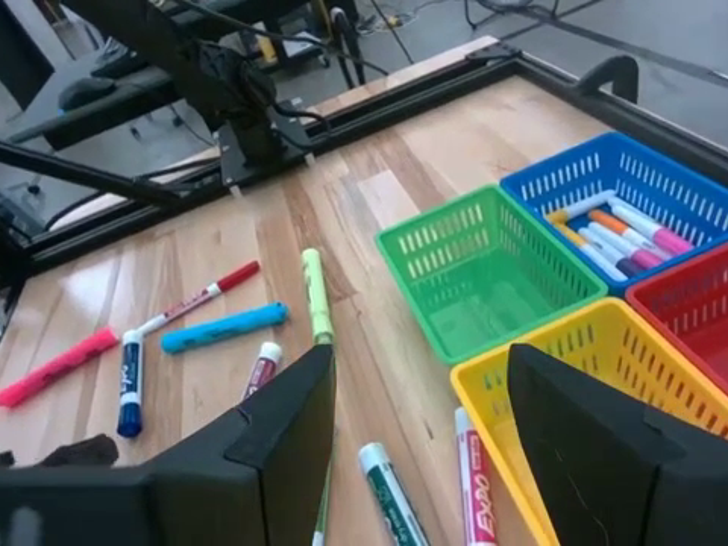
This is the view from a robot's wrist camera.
(1) Tell me the distance from the camera to the spot at pixel (520,247). Round it.
Solution: 15 inches
(2) Give me the range from the camera to the spot at pixel (478,69). Round it.
Solution: 27 inches
(3) Nearer to camera: the spot at pixel (100,273), or the spot at pixel (87,502)?
Solution: the spot at pixel (87,502)
(4) Hey, which is nearer the camera, the spot at pixel (554,231) or the spot at pixel (507,270)?
Solution: the spot at pixel (554,231)
